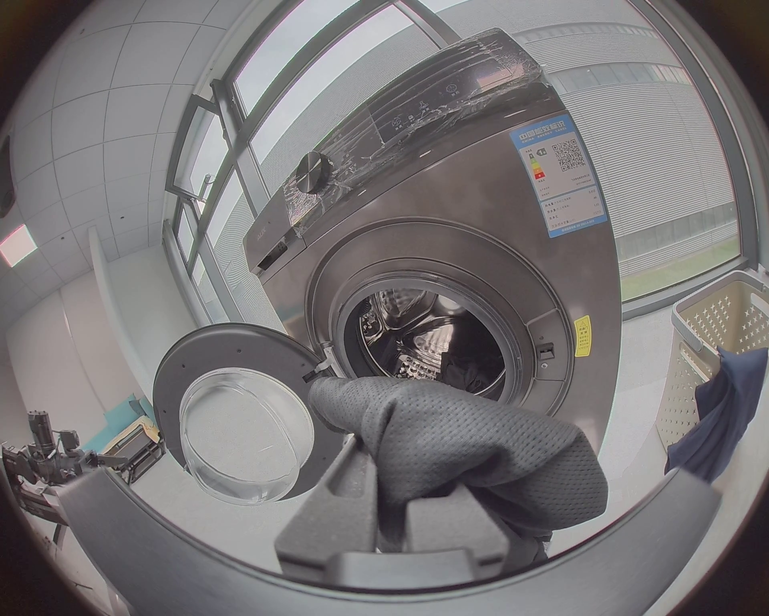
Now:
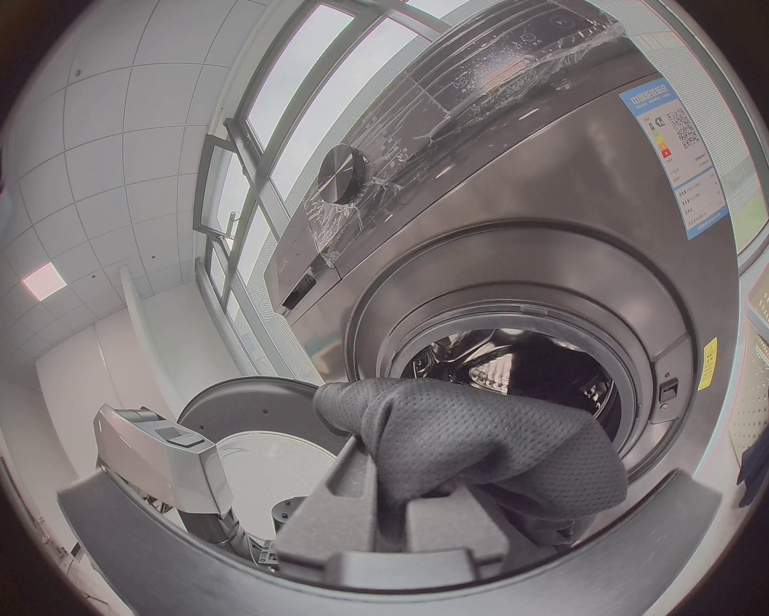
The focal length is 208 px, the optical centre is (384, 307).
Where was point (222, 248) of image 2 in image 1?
[192, 210]
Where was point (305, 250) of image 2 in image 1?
[280, 222]
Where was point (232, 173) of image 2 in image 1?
[211, 133]
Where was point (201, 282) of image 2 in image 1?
[168, 245]
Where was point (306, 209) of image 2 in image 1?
[285, 192]
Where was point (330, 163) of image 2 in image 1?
[305, 164]
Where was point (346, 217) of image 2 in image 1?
[313, 204]
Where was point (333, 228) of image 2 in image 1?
[303, 210]
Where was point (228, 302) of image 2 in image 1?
[194, 267]
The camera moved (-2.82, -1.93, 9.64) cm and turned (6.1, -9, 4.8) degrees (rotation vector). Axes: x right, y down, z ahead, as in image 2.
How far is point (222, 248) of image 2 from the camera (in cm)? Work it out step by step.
In image 1: (192, 210)
Lens distortion: too large to triangulate
Depth ≈ 238.1 cm
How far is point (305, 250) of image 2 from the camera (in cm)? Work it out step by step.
In image 1: (280, 222)
Lens distortion: too large to triangulate
Depth ≈ 25.4 cm
